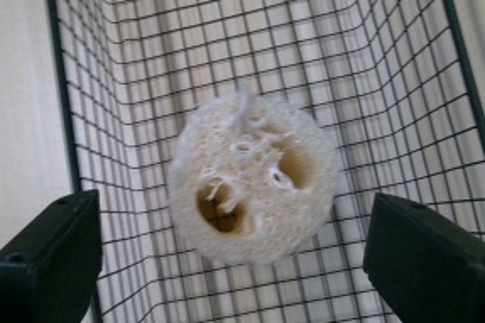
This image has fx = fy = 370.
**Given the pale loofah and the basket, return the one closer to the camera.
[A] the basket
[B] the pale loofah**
B

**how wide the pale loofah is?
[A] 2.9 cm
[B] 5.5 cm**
B

